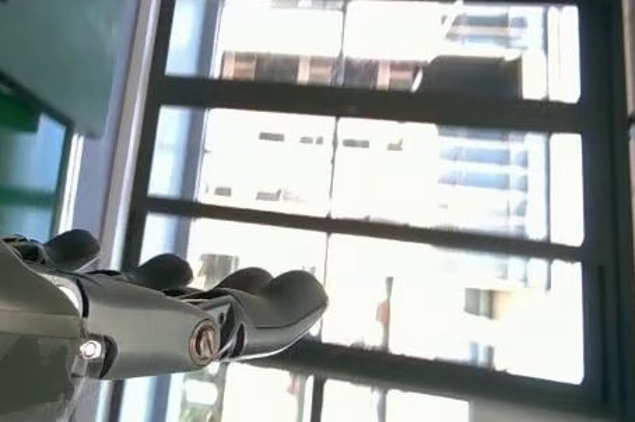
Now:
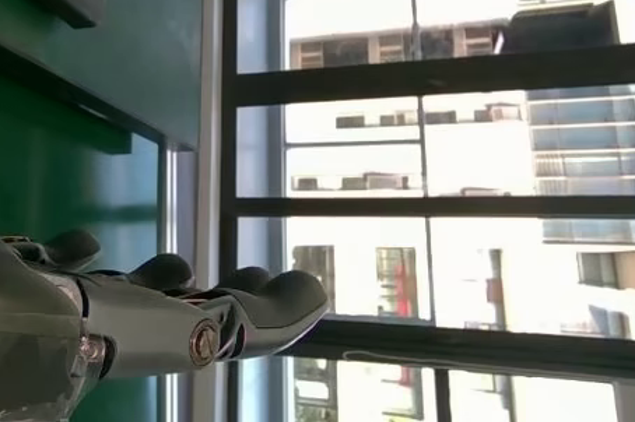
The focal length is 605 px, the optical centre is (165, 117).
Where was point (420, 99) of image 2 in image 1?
[337, 121]
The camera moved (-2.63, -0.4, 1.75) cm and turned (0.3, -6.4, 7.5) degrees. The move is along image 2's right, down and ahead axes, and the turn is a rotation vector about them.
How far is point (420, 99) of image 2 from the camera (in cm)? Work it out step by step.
Match in image 1: (337, 121)
Lens distortion: small
Corrected for the turn = (337, 121) rotated by (-0.3, 6.4, -7.5) degrees = (412, 96)
Shift in x = 412 − 420 = -8 px, too small to triangulate
Depth ≈ 241.0 cm
